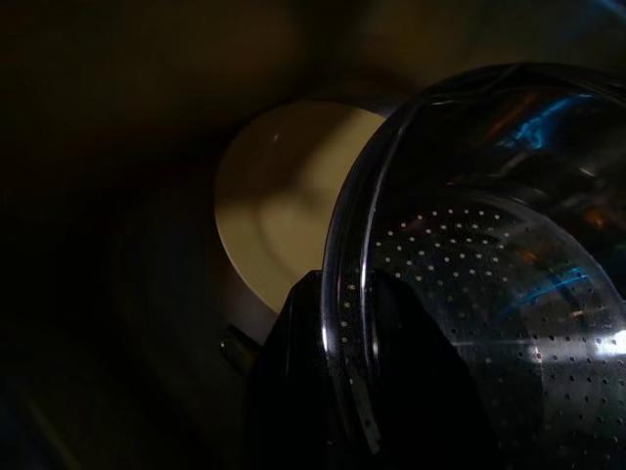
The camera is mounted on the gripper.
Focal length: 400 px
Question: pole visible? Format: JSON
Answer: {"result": false}

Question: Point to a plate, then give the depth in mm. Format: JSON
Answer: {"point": [280, 195], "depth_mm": 300}

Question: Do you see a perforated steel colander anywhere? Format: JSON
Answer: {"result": true}

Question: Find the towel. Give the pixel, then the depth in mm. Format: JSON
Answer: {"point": null, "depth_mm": null}

